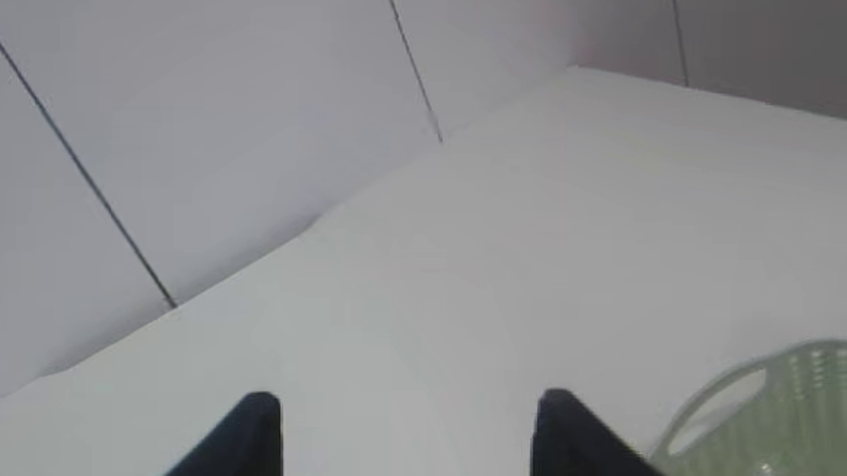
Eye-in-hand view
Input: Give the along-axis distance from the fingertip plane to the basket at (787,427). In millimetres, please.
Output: approximately 227mm
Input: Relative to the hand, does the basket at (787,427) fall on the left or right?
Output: right
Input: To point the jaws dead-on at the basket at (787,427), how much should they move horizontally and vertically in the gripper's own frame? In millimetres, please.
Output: right 207mm / down 153mm
